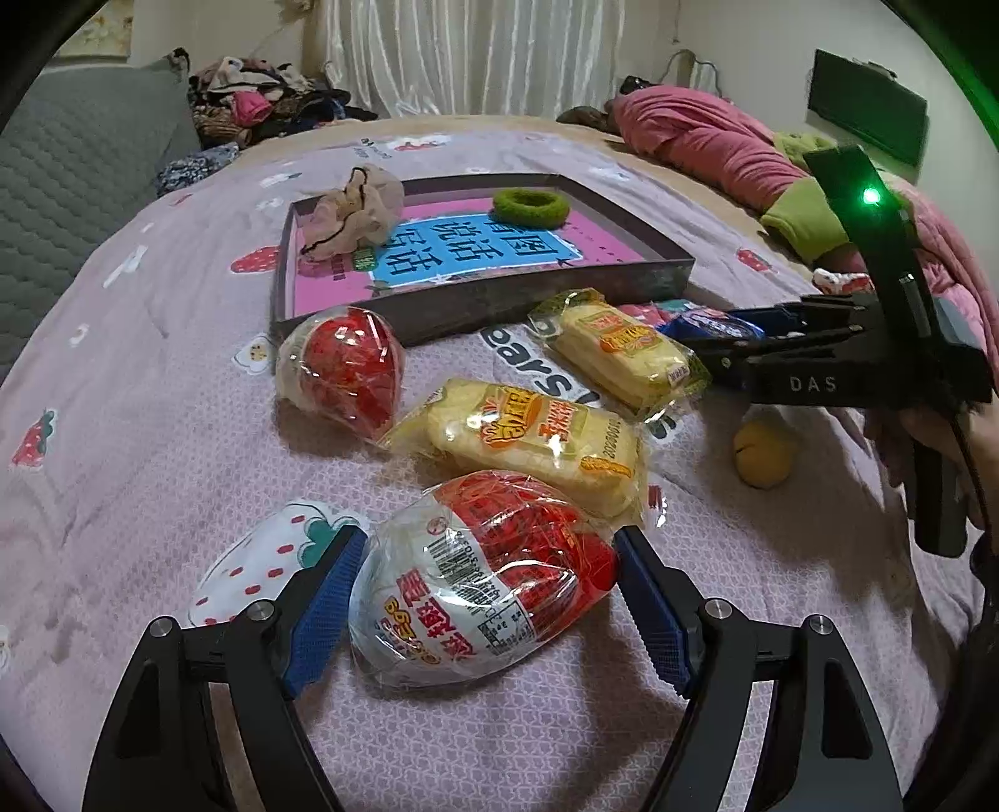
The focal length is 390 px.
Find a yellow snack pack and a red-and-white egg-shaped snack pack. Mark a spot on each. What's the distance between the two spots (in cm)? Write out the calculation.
Yellow snack pack: pixel (580, 449), depth ≈ 13.0 cm
Red-and-white egg-shaped snack pack: pixel (476, 573), depth ≈ 8.2 cm
Difference across the image ≈ 4.2 cm
Depth difference = 13.0 - 8.2 = 4.8 cm
Total distance = √(difference across the image² + depth difference²) = √(4.2² + 4.8²) = 6.4 cm
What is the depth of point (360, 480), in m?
0.146
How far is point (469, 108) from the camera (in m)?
1.873
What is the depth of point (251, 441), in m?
0.153
